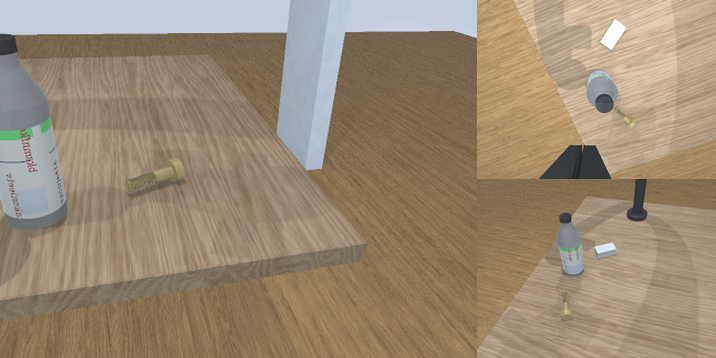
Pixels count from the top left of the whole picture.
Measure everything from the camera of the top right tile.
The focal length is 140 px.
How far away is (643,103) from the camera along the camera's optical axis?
44.1 cm

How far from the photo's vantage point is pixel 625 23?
37.4 cm

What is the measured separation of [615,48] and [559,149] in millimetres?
1300

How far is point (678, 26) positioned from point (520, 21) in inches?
43.89

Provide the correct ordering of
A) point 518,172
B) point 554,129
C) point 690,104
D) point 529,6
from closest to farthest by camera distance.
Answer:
point 529,6 → point 690,104 → point 554,129 → point 518,172

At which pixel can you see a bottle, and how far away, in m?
(601, 89), 0.249 m

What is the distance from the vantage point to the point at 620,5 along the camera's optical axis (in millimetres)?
362

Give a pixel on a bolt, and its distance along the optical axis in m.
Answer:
(628, 121), 0.431 m

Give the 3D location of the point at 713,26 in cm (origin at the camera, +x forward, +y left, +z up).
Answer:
(38.3, -32.8, 17.7)

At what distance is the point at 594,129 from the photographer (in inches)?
18.19

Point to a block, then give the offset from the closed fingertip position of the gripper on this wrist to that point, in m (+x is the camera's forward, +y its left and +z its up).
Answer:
(612, 34), offset (0.258, -0.053, 0.189)

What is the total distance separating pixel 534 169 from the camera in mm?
1436

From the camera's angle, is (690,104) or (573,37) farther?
(690,104)

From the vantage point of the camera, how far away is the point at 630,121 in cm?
43.3

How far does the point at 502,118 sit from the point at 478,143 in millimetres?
384

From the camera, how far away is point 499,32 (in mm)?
1069

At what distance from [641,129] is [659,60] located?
0.780 ft

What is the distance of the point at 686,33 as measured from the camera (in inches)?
15.19

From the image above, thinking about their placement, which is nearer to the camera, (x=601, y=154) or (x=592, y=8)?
(x=592, y=8)

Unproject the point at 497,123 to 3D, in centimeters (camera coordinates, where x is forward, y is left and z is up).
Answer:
(128.3, 93.6, -32.4)
